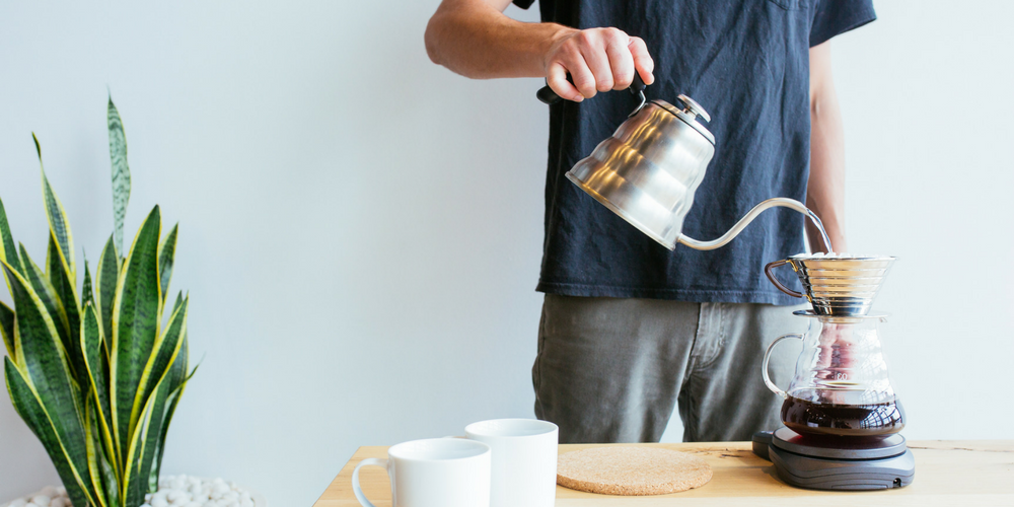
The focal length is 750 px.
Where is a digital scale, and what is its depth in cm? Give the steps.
Location: (837, 459)
Edges: (753, 451), (914, 467)
Apparent span = √((914 - 753)² + (467 - 451)²) = 162 px
Real span ≈ 15.3 cm
Distance = focal length · real span / apparent span = 750 · 15.3 / 162 = 70.8 cm
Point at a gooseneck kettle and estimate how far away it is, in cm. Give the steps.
Location: (660, 169)
Edges: (536, 94), (830, 250)
Apparent span = √((830 - 536)² + (250 - 94)²) = 333 px
Real span ≈ 31.2 cm
Distance = focal length · real span / apparent span = 750 · 31.2 / 333 = 70.3 cm
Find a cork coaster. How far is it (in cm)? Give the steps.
Location: (632, 472)
Edges: (557, 469), (711, 474)
Apparent span = √((711 - 557)² + (474 - 469)²) = 154 px
Real span ≈ 15.4 cm
Distance = focal length · real span / apparent span = 750 · 15.4 / 154 = 75.0 cm
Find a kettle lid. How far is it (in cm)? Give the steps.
Location: (689, 115)
Edges: (656, 98), (714, 136)
Apparent span = √((714 - 656)² + (136 - 98)²) = 69 px
Real span ≈ 6.6 cm
Distance = focal length · real span / apparent span = 750 · 6.6 / 69 = 71.7 cm
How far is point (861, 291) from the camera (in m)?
0.71
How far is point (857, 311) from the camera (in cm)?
72.2
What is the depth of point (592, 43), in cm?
71.4
